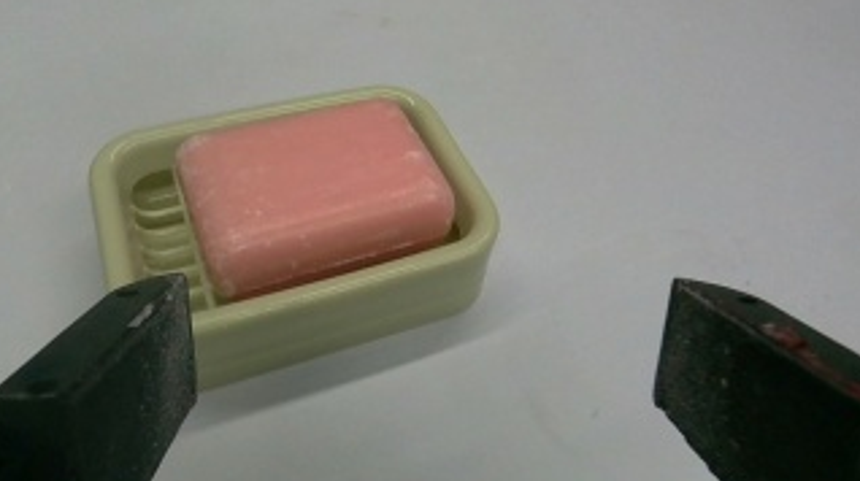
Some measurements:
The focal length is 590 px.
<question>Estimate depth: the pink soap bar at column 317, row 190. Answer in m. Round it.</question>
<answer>0.17</answer>
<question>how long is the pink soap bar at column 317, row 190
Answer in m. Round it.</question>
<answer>0.07</answer>
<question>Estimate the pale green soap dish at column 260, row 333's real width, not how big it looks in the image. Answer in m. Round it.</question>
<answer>0.12</answer>
